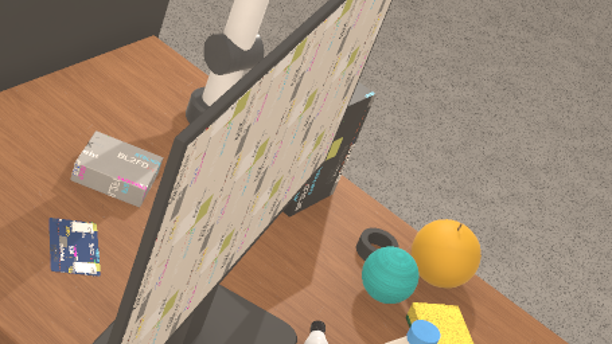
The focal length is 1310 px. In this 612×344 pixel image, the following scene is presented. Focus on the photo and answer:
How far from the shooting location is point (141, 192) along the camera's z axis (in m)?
1.514

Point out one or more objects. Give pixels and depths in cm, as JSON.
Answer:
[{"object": "sponge", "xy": [453, 340], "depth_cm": 148.1}, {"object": "bulb", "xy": [316, 341], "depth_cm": 140.7}]

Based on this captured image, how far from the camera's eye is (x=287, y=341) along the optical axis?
4.646 feet

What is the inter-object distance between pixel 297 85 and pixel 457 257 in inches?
18.19

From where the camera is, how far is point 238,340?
1.394 metres

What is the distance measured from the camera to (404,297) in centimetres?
150.7

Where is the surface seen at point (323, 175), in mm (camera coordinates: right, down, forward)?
(21, 4, 1604)

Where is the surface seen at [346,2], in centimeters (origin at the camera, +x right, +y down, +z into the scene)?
(3.6, -15.2, 116.6)

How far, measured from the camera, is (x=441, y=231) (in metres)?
1.553

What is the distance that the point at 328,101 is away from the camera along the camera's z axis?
1334 mm

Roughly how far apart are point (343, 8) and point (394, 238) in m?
0.497

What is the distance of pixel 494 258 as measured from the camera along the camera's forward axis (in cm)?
292.7

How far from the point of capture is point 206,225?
3.620 ft
